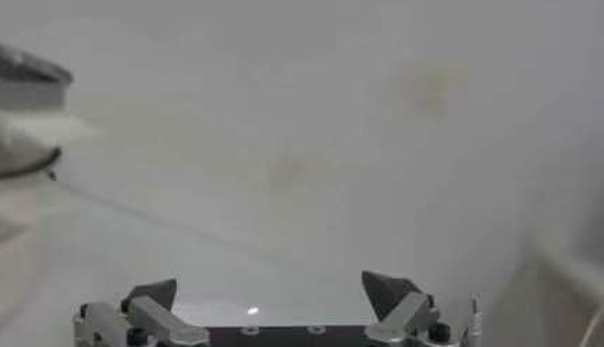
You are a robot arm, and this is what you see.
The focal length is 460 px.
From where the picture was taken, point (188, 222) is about 684 mm away.
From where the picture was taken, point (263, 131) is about 665 mm away.
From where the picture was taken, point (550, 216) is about 670 mm away.
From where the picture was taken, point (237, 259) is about 685 mm away.
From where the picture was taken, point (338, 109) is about 656 mm away.
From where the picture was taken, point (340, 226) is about 684 mm away.
